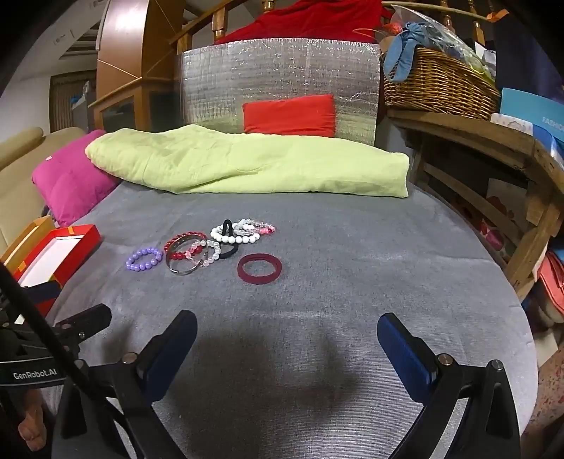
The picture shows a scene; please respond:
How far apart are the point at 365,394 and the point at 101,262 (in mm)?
397

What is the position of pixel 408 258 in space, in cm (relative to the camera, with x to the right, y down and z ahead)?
(17.5, 1.3, 27.5)

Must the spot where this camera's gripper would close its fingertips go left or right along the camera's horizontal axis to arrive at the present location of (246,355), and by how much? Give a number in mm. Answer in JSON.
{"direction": "left", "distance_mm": 35}

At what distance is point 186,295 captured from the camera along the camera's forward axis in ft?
0.712

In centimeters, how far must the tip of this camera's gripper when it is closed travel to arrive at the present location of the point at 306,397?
7.8

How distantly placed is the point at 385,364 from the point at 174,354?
16.5cm

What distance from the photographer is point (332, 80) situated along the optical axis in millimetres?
730

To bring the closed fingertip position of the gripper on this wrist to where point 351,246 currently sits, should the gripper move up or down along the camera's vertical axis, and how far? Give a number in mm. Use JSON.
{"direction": "up", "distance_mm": 40}

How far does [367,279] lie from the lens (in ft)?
0.793

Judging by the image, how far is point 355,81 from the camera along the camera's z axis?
705mm

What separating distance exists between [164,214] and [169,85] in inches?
37.14

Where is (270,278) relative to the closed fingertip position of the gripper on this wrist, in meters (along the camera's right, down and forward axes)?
(-0.018, -0.004, 0.111)

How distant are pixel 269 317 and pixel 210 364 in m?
0.072

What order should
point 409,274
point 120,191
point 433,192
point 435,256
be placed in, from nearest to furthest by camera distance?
point 409,274 → point 435,256 → point 120,191 → point 433,192

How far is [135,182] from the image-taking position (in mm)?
452

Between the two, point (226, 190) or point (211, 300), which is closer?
point (211, 300)

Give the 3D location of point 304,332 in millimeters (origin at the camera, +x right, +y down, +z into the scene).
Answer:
(17, 75, 186)

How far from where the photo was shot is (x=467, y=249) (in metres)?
0.295

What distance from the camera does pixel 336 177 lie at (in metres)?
0.423

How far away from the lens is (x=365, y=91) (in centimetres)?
72.3

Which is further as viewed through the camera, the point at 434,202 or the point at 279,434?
the point at 434,202

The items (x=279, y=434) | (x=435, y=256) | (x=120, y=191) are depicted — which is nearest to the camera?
(x=279, y=434)

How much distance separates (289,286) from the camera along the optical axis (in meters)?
0.232

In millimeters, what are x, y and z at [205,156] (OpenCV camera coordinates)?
(-194, -222, 464)

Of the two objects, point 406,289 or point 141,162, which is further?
point 141,162

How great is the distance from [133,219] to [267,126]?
0.706 m

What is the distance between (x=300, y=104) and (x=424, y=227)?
75.7 cm
